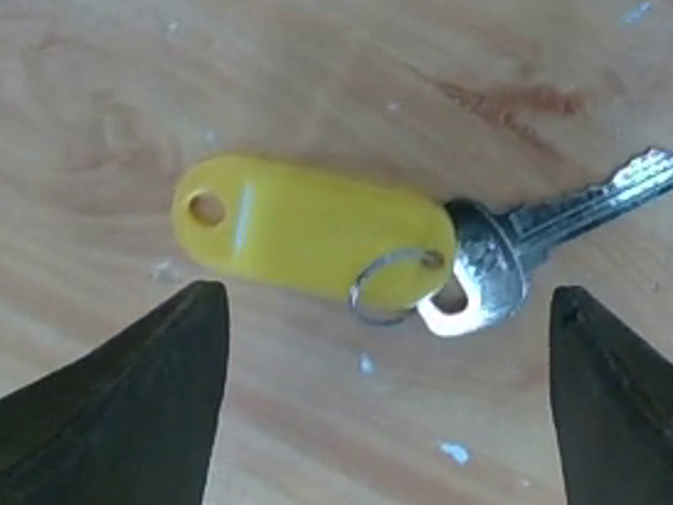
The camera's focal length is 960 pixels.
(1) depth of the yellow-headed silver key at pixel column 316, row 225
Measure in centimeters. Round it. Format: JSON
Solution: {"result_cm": 16}
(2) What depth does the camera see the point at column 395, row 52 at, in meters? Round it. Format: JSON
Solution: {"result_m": 0.15}
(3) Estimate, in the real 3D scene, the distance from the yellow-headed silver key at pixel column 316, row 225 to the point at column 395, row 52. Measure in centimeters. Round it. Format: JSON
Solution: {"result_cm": 3}
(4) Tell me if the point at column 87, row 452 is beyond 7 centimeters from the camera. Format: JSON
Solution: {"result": true}
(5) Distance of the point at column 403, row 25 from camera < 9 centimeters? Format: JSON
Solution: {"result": false}
